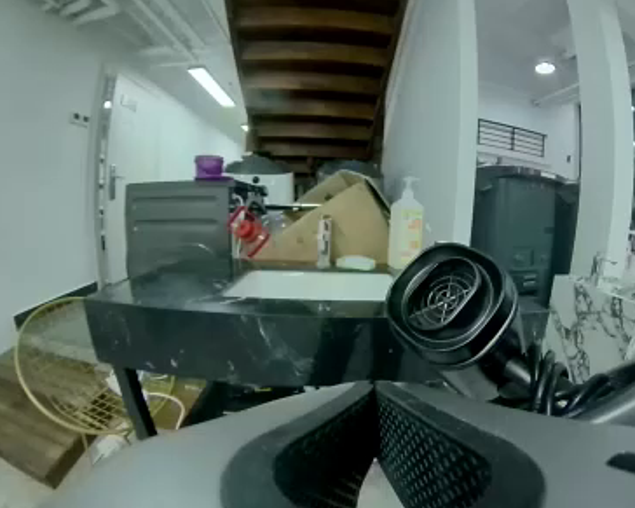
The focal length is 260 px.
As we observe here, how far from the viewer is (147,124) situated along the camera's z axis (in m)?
2.660

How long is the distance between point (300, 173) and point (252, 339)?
2.599 metres

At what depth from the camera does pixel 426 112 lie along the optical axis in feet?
4.793

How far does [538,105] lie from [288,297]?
691.1cm

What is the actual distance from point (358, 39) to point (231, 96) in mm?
2409

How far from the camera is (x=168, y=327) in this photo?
0.481 meters

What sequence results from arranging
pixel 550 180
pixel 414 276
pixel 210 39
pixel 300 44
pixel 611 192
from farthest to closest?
pixel 210 39 > pixel 300 44 > pixel 550 180 > pixel 611 192 > pixel 414 276

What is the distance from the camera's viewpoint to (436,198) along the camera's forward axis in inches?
52.14

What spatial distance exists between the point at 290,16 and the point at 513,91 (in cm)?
524.6

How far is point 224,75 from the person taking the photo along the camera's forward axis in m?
3.082

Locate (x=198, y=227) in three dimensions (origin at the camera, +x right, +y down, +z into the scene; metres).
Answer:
(-0.496, -0.106, 1.079)

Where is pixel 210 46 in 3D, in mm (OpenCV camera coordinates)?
(-1234, -2170, 2363)

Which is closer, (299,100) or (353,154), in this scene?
(299,100)

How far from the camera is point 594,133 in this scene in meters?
0.887

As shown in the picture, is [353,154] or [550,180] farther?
[353,154]

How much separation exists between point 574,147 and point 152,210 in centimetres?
767.5

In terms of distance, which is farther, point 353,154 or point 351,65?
point 353,154

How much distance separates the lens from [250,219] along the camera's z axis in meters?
0.997

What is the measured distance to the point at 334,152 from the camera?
2775 millimetres

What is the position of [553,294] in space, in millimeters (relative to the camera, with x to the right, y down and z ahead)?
(1078, 196, 909)

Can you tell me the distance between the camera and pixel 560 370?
98 millimetres

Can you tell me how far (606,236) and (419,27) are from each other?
1906mm

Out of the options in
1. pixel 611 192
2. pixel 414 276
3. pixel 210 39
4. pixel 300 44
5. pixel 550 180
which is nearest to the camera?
pixel 414 276
